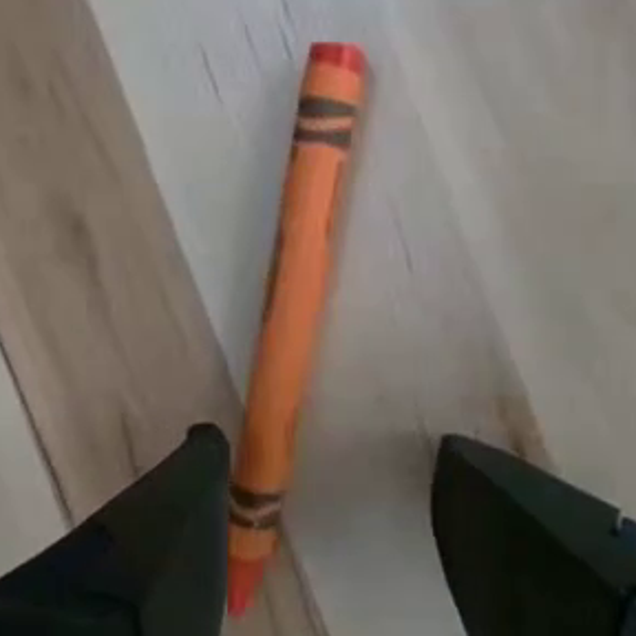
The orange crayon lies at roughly 11 cm from the camera.
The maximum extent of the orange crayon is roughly 9 cm.
